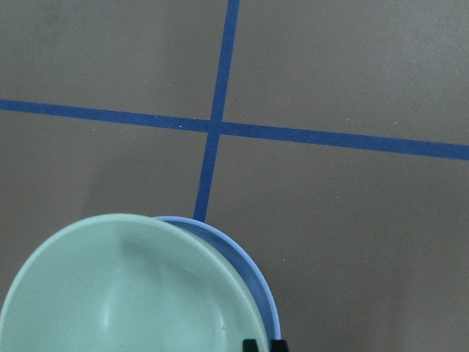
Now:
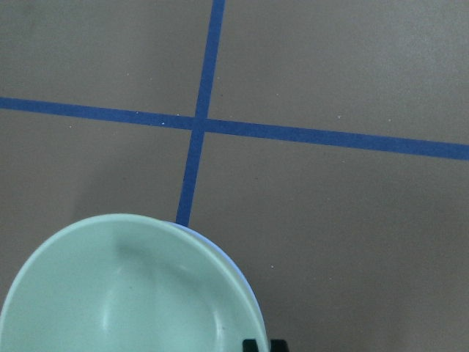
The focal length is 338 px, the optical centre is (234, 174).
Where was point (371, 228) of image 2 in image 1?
[378, 225]
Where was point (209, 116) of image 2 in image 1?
[224, 120]
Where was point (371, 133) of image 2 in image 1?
[377, 135]
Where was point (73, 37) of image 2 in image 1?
[95, 45]
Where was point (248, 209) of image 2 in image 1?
[261, 207]
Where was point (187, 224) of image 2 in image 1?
[204, 219]
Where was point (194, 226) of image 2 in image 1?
[210, 221]
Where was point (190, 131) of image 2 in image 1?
[206, 134]
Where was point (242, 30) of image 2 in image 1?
[254, 37]
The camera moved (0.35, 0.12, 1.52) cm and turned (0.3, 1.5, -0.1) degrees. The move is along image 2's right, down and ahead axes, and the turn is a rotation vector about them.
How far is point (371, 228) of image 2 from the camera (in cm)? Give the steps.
Same point in image 1: (378, 225)
Lens distortion: small
Without the rotation = (378, 225) rotated by (-0.3, -1.5, 0.1) degrees = (368, 226)
Shift in x = 368 − 371 = -3 px, too small to triangulate
Estimated depth ≈ 21.8 cm
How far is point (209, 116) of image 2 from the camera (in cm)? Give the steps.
Same point in image 1: (224, 120)
Lens distortion: small
Without the rotation = (224, 120) rotated by (-0.3, -1.5, 0.1) degrees = (215, 122)
Shift in x = 215 − 209 = 6 px, too small to triangulate
Estimated depth ≈ 25.0 cm
